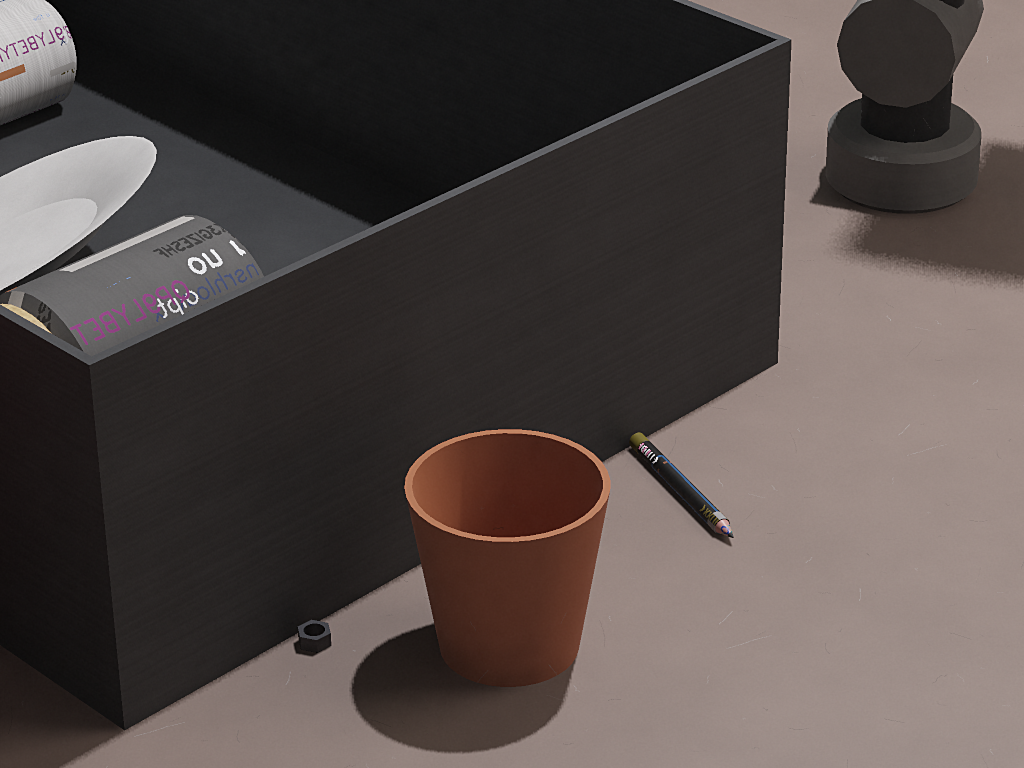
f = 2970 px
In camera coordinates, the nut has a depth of 4 feet.
